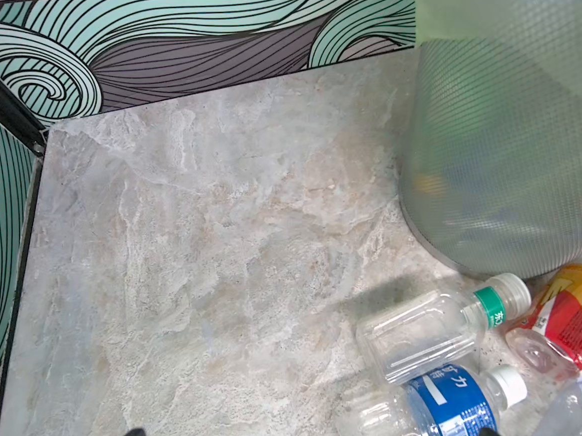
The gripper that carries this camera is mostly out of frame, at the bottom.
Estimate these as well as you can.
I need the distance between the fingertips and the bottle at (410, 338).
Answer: 266 millimeters
